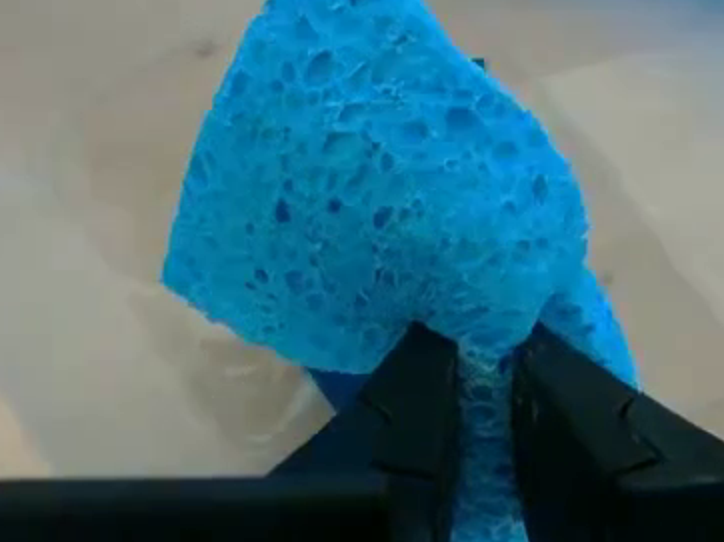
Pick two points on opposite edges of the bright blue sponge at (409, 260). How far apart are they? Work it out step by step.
Physical size: about 5.4 cm
Edges: (303, 367), (542, 128)
Apparent size = sqrt((542 - 303)^2 + (367 - 128)^2) = 338 px
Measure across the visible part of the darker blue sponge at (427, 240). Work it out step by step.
Physical size: about 5.4 cm
Edges: (303, 365), (541, 128)
Apparent size = sqrt((541 - 303)^2 + (365 - 128)^2) = 336 px
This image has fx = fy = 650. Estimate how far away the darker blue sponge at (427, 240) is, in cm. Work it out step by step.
Distance from the camera = focal length * physical size / apparent size = 650 * 5.4 / 336 = 10.4 cm
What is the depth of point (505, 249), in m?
0.088
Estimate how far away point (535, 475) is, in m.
0.082
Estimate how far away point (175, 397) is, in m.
0.161
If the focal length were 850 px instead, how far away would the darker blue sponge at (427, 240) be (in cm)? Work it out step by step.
Distance from the camera = focal length * physical size / apparent size = 850 * 5.4 / 336 = 13.7 cm
